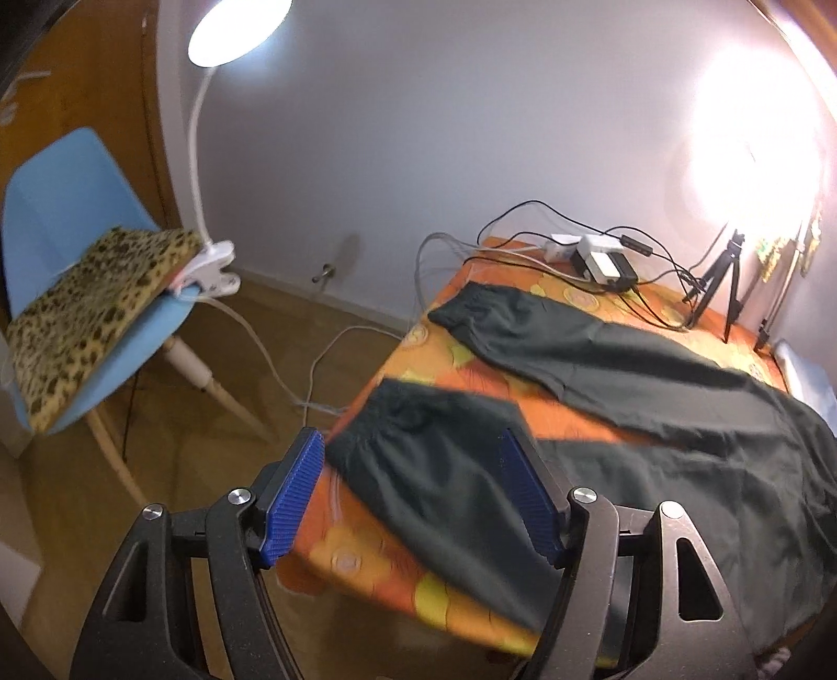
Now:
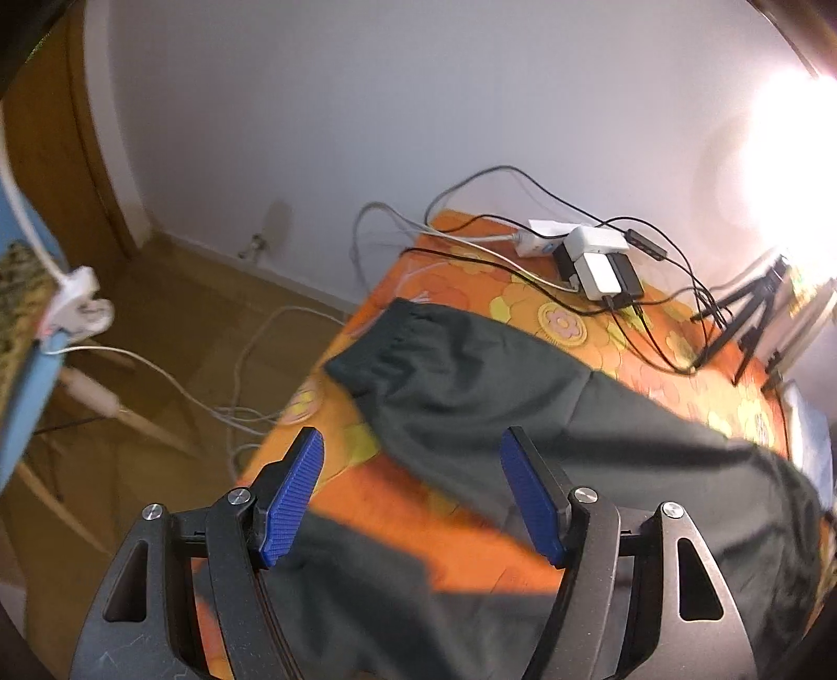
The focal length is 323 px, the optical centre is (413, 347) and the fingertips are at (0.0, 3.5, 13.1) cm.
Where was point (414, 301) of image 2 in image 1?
[481, 283]
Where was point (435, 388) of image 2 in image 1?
[504, 323]
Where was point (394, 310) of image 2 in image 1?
[468, 287]
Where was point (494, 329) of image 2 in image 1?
[535, 298]
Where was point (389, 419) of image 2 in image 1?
[479, 338]
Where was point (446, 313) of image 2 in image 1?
[503, 287]
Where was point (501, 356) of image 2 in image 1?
[543, 310]
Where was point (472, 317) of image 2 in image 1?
[521, 291]
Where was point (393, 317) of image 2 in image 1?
[469, 290]
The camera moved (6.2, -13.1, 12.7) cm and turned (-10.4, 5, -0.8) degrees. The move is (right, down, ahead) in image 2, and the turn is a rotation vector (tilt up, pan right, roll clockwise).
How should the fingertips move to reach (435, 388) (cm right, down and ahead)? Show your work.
Match in image 1: (504, 323)
Lens distortion: small
With the camera's turn undone = (504, 323) rotated by (10.4, -5, 0.8) degrees = (477, 265)
Disparity in y = 265 − 388 = -123 px
Pixels from centre = 265 − 347 = -82 px
Depth = (focal length × move down − pixels from centre × move ahead) ÷ disparity = (323 × (-13.1) − (-82) × 12.7) ÷ (-123) = (-4231.3 − (-1041.4)) ÷ (-123) = -3189.9 ÷ (-123) = 25.9 cm
Right of the camera = (x − centre x) × depth ÷ focal length = (435 − 413) × 25.9 ÷ 323 = 1.8 cm
Down from the camera = (y − centre y) × depth ÷ focal length = (388 − 347) × 25.9 ÷ 323 = 3.3 cm
Offset = (right, down, depth) − fingertips = (1.8, 3.3, 25.9) − (0.0, 3.5, 13.1) = (1.8, -0.2, 12.8) cm
Between the fingers? no
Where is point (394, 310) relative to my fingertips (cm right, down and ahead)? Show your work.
Match in image 1: (468, 287)
Lens distortion: small
With the camera's turn undone = (468, 287) rotated by (10.4, -5, 0.8) degrees = (443, 225)
Disparity in y = 225 − 310 = -85 px
Pixels from centre = 225 − 347 = -122 px
Depth = (focal length × move down − pixels from centre × move ahead) ÷ disparity = (323 × (-13.1) − (-122) × 12.7) ÷ (-85) = (-4231.3 − (-1549.4)) ÷ (-85) = -2681.9 ÷ (-85) = 31.6 cm
Right of the camera = (x − centre x) × depth ÷ focal length = (394 − 413) × 31.6 ÷ 323 = -1.9 cm
Down from the camera = (y − centre y) × depth ÷ focal length = (310 − 347) × 31.6 ÷ 323 = -3.6 cm
Offset = (right, down, depth) − fingertips = (-1.9, -3.6, 31.6) − (0.0, 3.5, 13.1) = (-1.9, -7.1, 18.5) cm
Between the fingers? no
